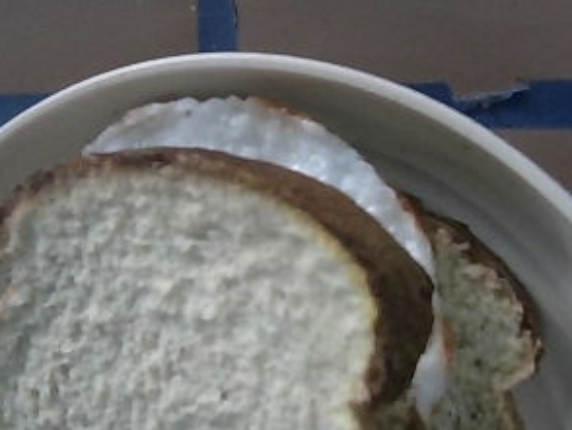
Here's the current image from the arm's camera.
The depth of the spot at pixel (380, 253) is 14.7 cm.
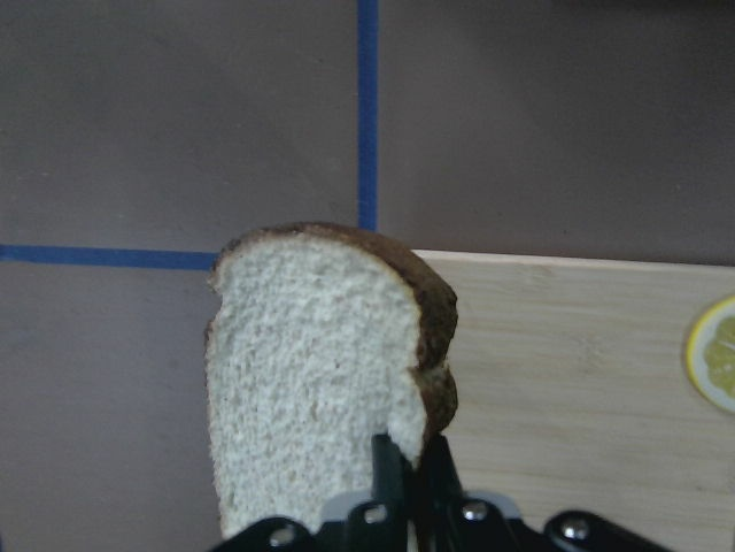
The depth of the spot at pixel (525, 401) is 26.7 cm.
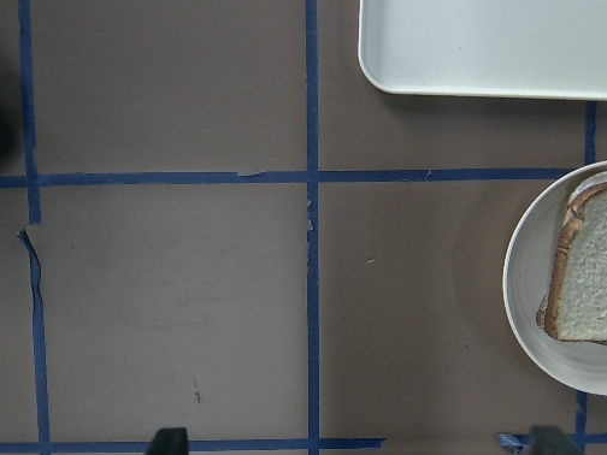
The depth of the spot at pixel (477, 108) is 47.9 cm.
